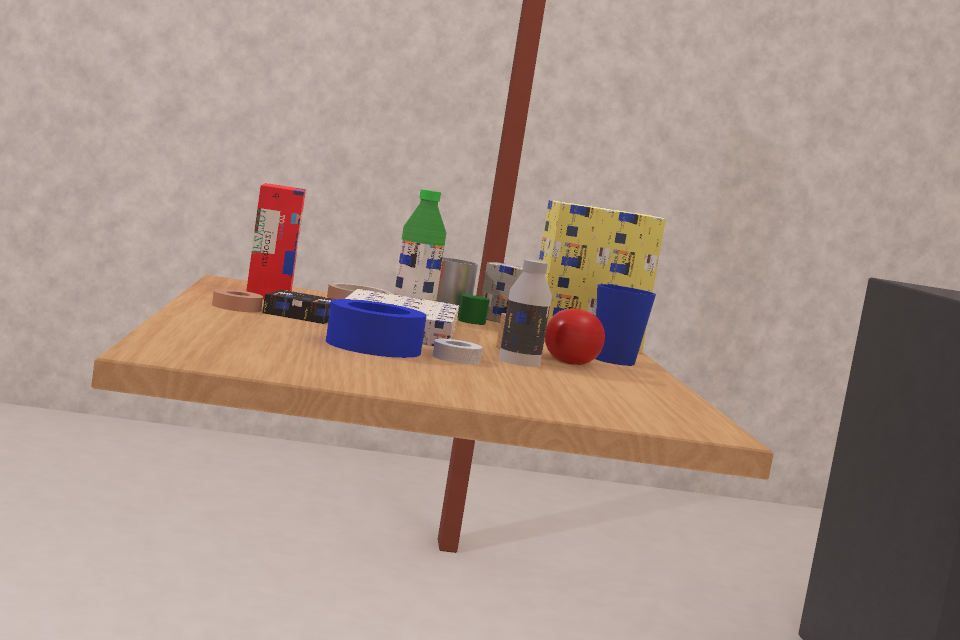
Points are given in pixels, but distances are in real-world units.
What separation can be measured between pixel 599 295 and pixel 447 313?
0.679ft

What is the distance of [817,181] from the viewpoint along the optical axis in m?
4.42

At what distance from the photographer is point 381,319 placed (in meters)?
1.43

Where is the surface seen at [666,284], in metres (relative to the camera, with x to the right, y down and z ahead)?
(0.664, -0.126, 4.418)

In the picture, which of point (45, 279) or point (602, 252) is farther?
point (45, 279)

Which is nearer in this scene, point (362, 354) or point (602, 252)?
point (362, 354)

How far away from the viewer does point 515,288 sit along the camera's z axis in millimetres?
1533

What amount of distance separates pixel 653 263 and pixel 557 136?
2561mm

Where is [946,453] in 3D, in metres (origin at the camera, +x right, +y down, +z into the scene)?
(0.958, 0.274, 2.548)

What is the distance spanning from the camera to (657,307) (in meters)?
4.43

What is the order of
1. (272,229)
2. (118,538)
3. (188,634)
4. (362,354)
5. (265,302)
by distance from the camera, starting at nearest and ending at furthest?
1. (362,354)
2. (265,302)
3. (272,229)
4. (188,634)
5. (118,538)

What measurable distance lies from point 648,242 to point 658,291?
2.65m

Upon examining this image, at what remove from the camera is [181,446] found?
404.9 centimetres

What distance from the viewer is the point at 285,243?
174.7cm

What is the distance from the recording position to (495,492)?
4099 millimetres

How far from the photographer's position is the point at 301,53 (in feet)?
13.71

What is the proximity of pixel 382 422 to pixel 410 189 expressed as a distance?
10.257 feet
